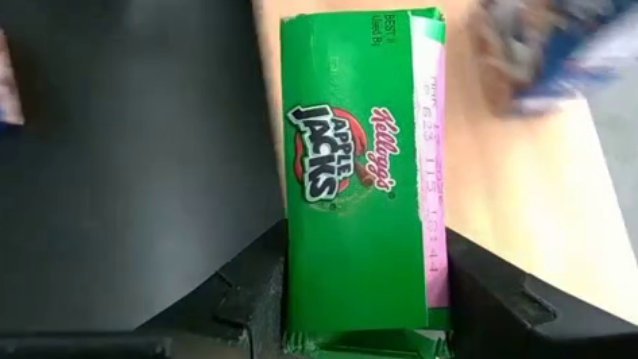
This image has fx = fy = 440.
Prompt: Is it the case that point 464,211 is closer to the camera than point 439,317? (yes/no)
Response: No

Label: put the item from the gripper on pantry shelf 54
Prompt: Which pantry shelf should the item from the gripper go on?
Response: Shelf 54

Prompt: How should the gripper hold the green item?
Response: Gently, without crushing its sides

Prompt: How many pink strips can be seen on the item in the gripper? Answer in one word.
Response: One

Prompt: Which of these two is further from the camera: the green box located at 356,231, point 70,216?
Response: point 70,216

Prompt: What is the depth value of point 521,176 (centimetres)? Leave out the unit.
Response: 26.6

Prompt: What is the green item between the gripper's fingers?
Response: It is a small box of Kellogg's Apple Jacks cereal.

